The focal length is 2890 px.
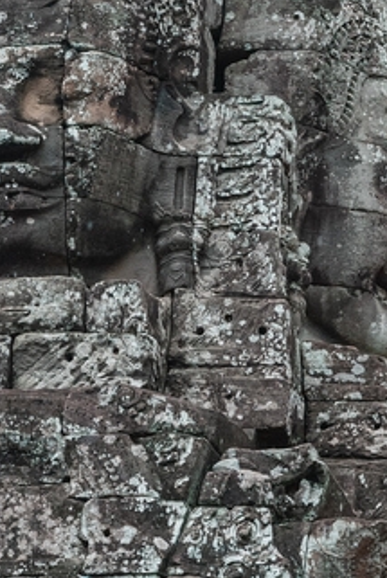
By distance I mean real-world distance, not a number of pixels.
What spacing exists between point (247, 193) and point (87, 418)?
207 cm

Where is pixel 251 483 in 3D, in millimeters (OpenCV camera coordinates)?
(298, 1004, 14910)

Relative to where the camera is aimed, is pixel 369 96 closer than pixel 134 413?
No

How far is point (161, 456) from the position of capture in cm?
1499

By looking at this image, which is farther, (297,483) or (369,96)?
(369,96)

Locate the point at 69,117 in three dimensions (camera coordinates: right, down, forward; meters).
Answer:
(-0.70, -0.96, 16.23)

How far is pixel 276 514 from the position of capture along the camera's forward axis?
14.9 metres

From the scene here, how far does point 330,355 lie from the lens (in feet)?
54.8

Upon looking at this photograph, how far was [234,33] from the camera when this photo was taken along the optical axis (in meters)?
17.6

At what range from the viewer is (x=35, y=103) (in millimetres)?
16294

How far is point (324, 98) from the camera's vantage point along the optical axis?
1759 cm

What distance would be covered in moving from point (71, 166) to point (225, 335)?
1281mm

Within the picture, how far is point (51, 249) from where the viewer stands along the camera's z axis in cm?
1611

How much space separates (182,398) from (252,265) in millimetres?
1042

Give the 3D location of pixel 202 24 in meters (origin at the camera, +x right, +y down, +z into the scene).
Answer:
(0.05, -1.57, 17.10)

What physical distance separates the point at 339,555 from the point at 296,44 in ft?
13.1

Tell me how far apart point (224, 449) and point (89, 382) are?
0.81m

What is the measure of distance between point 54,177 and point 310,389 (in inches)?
75.8

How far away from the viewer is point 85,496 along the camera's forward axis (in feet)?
48.8

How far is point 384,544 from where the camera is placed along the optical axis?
15.2 metres
